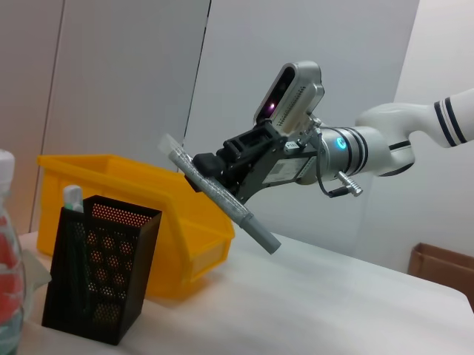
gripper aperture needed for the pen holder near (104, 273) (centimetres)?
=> 9.7
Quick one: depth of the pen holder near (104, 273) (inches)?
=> 15.6
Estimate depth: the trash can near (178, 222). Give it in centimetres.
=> 48.5
